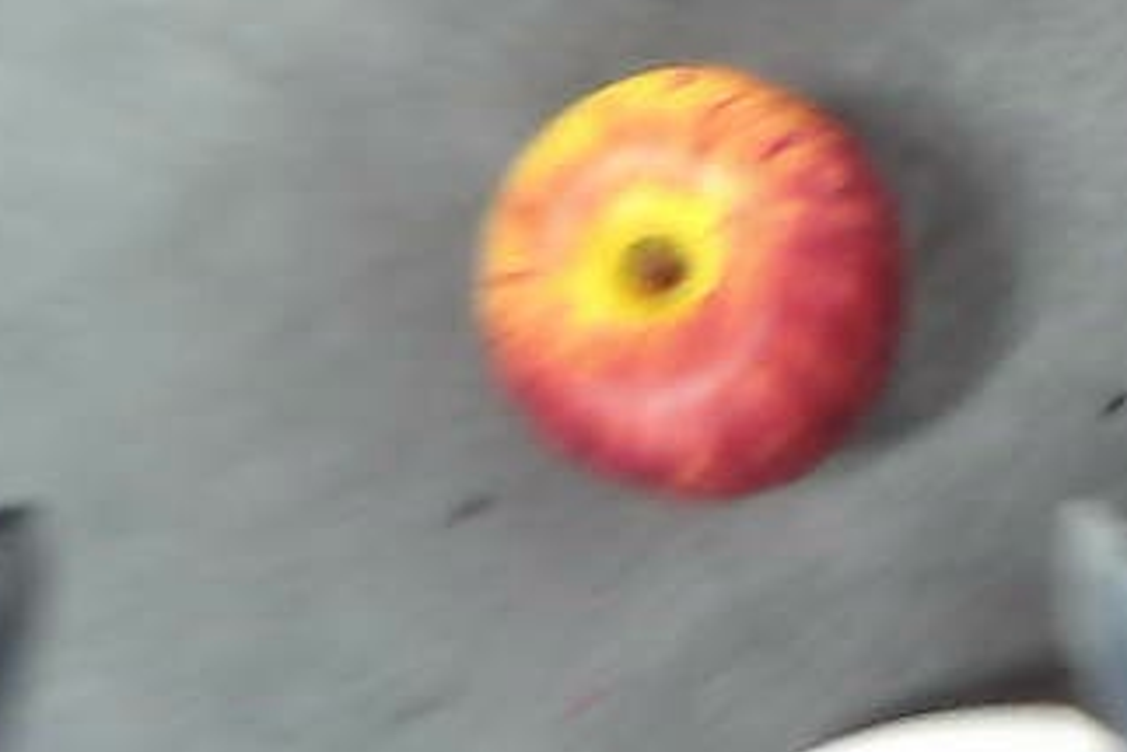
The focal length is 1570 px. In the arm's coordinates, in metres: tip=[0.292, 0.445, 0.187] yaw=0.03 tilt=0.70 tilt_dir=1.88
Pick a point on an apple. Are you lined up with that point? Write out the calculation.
Apple: at (691, 257)
Going straight down, the gripper lands at: (785, 647)
Gap right in the image ≈ -0.006 m
Gap up in the image ≈ 0.055 m
Image right, in the arm's axes = (cos(yaw), sin(yaw)) = (cos(0.03), sin(0.03)) = (1.000, 0.030)
Image up, in the arm's axes = (-sin(yaw), cos(yaw)) = (-0.030, 1.000)
Move = gap right × image right + gap up × image up = -0.006 × (1.000, 0.030) + 0.055 × (-0.030, 1.000) = (-0.008, 0.055) m
Goal = tip + move = (0.292, 0.445) + (-0.008, 0.055) = (0.284, 0.500) m
Length of the move = √((-0.008)² + 0.055²) = 0.056 m
Lined up (within 0.02 m)? 0.056 ≥ 0.02, so no
